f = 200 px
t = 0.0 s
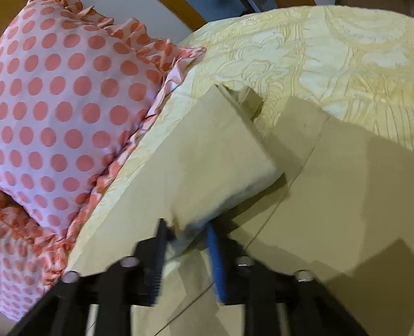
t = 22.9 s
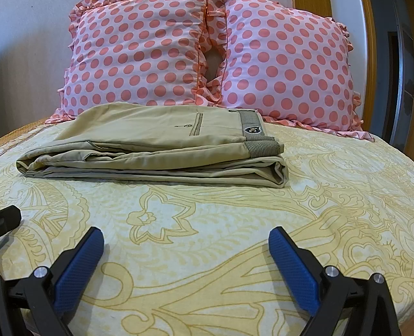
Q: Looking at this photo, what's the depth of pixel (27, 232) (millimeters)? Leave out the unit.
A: 93
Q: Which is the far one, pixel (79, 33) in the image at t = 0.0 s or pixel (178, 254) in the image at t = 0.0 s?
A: pixel (79, 33) in the image at t = 0.0 s
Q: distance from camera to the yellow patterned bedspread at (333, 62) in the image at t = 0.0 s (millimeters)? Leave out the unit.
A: 118
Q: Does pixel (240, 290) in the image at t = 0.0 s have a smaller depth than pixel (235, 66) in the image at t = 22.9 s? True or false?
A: True.
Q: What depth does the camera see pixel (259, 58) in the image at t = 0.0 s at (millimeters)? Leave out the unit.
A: 176
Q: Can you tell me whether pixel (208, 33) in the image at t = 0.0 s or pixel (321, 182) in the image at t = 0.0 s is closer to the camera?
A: pixel (321, 182) in the image at t = 0.0 s
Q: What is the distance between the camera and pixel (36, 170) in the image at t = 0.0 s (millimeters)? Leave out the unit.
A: 218
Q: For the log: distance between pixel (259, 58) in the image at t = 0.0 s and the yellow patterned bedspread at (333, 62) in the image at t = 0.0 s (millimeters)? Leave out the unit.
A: 81
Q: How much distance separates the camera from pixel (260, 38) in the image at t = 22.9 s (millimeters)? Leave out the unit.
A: 395
